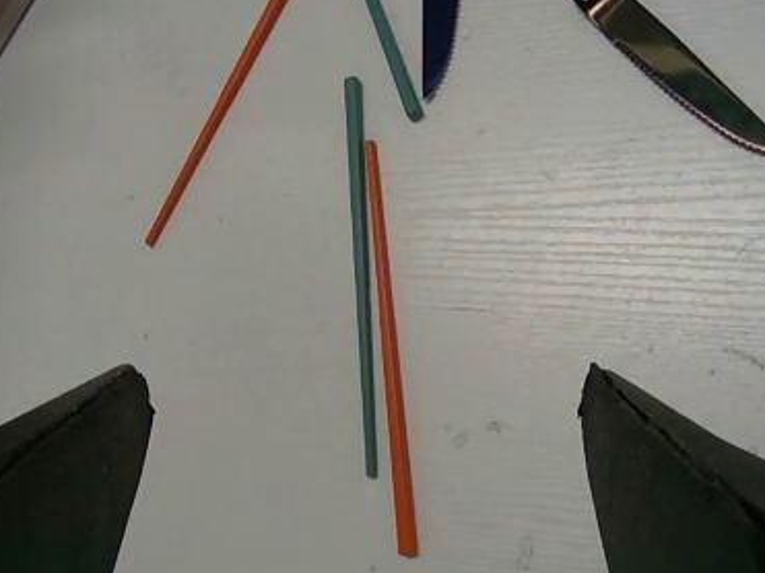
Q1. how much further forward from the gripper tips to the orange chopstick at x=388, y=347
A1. 12.7 cm

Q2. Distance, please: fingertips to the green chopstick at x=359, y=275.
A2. 22.3 cm

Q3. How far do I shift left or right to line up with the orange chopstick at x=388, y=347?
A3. Right: 0.1 cm

